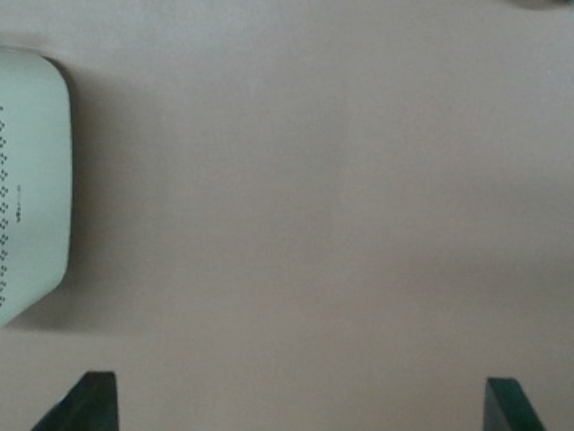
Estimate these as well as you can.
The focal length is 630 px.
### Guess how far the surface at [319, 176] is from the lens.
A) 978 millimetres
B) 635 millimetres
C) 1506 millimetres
B

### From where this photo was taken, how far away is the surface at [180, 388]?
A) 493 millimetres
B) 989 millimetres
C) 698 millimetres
C

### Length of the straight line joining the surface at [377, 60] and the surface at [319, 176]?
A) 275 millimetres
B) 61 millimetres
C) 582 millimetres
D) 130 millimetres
D

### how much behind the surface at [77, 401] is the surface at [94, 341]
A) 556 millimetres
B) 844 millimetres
A

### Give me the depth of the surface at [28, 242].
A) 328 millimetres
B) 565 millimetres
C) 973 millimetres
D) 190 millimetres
B

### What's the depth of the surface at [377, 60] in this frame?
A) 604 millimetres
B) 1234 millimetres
A

